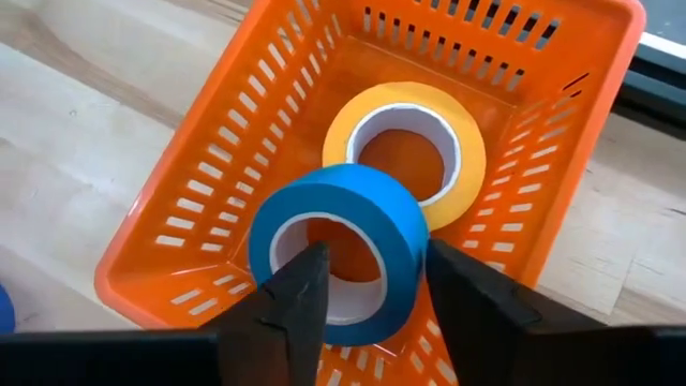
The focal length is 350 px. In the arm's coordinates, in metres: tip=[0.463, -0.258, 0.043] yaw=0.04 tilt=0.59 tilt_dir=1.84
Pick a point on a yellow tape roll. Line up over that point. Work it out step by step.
Yellow tape roll: pixel (408, 106)
Where the gripper would land: (383, 252)
Offset right in the picture ≈ 0.010 m
Offset up in the picture ≈ 0.056 m
Picture right, in the arm's axes = (cos(yaw), sin(yaw)) = (cos(0.04), sin(0.04)) = (0.999, 0.040)
Picture up, in the arm's axes = (-sin(yaw), cos(yaw)) = (-0.040, 0.999)
Move = offset right · picture right + offset up · picture up = 0.010 · (0.999, 0.040) + 0.056 · (-0.040, 0.999) = (0.008, 0.056) m
Target = tip + move = (0.463, -0.258) + (0.008, 0.056) = (0.471, -0.202) m
Distance to move = √(0.008² + 0.056²) = 0.057 m
Lined up before the move (within 0.02 m)? 0.057 ≥ 0.02, so no
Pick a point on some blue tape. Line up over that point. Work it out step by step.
Blue tape: pixel (346, 193)
Where the gripper would land: (383, 252)
Offset right in the picture ≈ -0.009 m
Offset up in the picture ≈ 0.016 m
Picture right, in the arm's axes = (cos(yaw), sin(yaw)) = (cos(0.04), sin(0.04)) = (0.999, 0.040)
Picture up, in the arm's axes = (-sin(yaw), cos(yaw)) = (-0.040, 0.999)
Move = offset right · picture right + offset up · picture up = -0.009 · (0.999, 0.040) + 0.016 · (-0.040, 0.999) = (-0.010, 0.016) m
Target = tip + move = (0.463, -0.258) + (-0.010, 0.016) = (0.453, -0.242) m
Distance to move = √((-0.010)² + 0.016²) = 0.019 m
Lined up before the move (within 0.02 m)? 0.019 < 0.02, so yes
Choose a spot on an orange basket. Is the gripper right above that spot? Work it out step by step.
Orange basket: pixel (527, 58)
Where the gripper would land: (383, 252)
Offset right in the picture ≈ 0.056 m
Offset up in the picture ≈ 0.075 m
Picture right, in the arm's axes = (cos(yaw), sin(yaw)) = (cos(0.04), sin(0.04)) = (0.999, 0.040)
Picture up, in the arm's axes = (-sin(yaw), cos(yaw)) = (-0.040, 0.999)
Move = offset right · picture right + offset up · picture up = 0.056 · (0.999, 0.040) + 0.075 · (-0.040, 0.999) = (0.053, 0.077) m
Target = tip + move = (0.463, -0.258) + (0.053, 0.077) = (0.516, -0.181) m
Distance to move = √(0.053² + 0.077²) = 0.093 m
Lined up (within 0.02 m)? 0.093 ≥ 0.02, so no
